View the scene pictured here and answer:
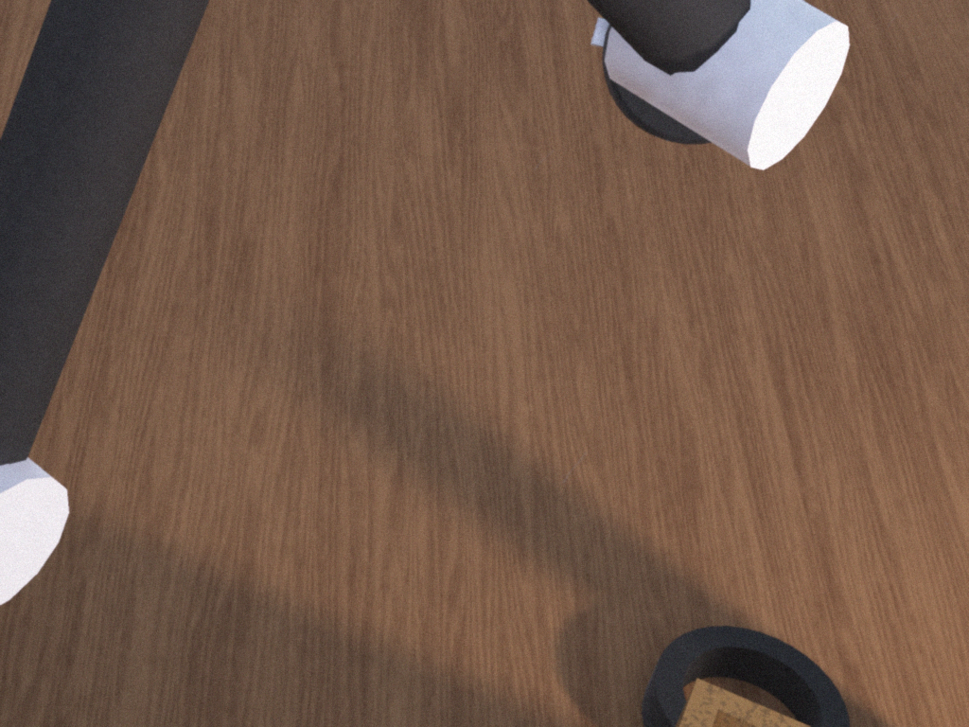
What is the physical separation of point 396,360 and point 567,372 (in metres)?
0.11

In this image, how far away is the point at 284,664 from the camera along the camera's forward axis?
3.503ft

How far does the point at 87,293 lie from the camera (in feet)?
2.57

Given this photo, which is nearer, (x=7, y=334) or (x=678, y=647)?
(x=7, y=334)

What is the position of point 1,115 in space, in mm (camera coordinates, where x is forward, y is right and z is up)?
(1382, -318, 163)

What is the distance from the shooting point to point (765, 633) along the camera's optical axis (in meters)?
1.14

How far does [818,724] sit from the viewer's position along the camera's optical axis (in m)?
1.10

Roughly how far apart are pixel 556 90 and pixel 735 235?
19.5cm

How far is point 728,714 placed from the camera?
94.7 cm

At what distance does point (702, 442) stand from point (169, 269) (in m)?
0.35

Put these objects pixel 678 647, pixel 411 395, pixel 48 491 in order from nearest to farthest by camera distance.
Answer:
pixel 48 491
pixel 678 647
pixel 411 395

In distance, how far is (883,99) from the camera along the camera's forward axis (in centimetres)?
170.4

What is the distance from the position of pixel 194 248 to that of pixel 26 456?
1.701 feet

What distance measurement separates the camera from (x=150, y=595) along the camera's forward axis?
1.08 m

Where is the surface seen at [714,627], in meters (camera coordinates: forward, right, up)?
(1.132, 0.124, -0.142)

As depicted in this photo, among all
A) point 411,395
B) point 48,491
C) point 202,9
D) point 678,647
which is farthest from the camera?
point 411,395

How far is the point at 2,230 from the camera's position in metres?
0.76

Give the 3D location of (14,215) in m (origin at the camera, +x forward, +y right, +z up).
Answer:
(0.755, -0.169, 0.053)

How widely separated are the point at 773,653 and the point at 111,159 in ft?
1.73

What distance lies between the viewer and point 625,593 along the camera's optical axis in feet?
3.84

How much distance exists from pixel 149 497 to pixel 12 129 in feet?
1.36

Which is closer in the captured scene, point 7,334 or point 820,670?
point 7,334
